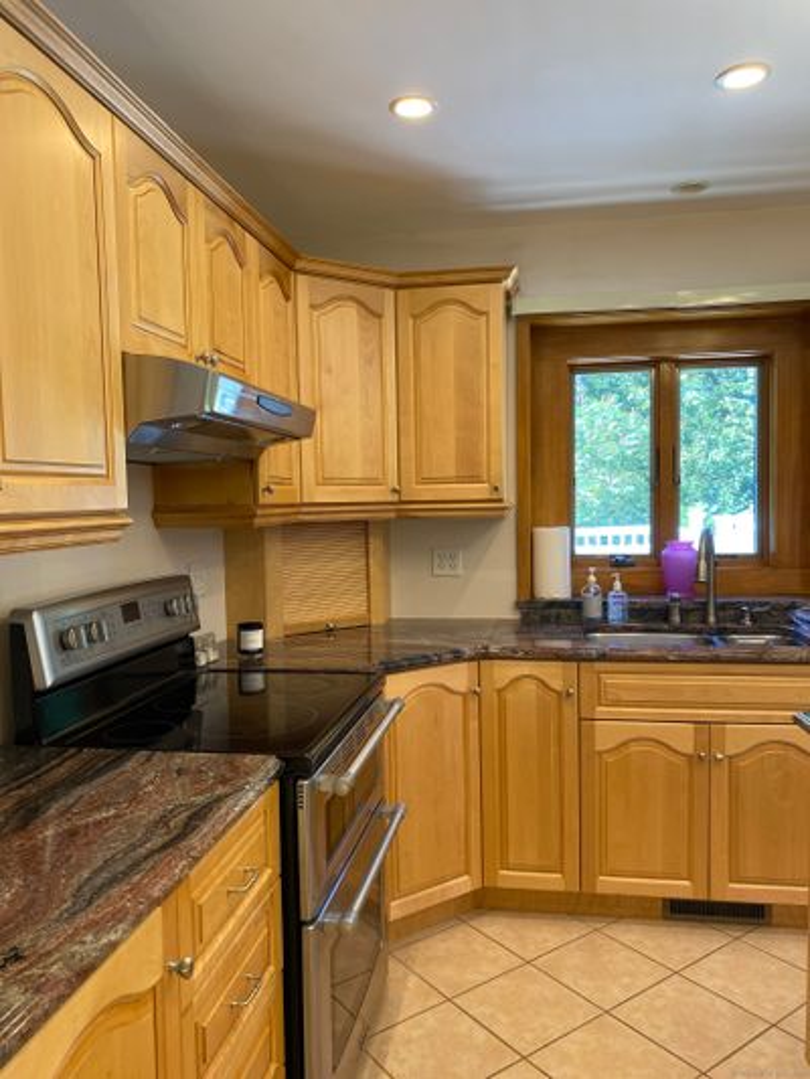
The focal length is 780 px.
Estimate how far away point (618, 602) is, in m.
2.926
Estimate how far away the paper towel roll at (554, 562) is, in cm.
299.2
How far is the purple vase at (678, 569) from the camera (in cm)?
296.3
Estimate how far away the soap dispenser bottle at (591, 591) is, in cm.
291.4
